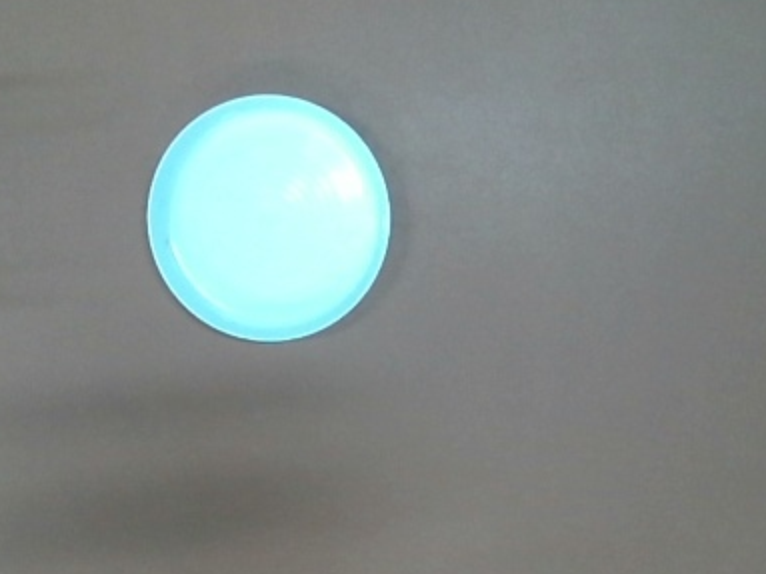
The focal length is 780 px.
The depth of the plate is 23.7 inches.
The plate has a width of 7.4 inches.
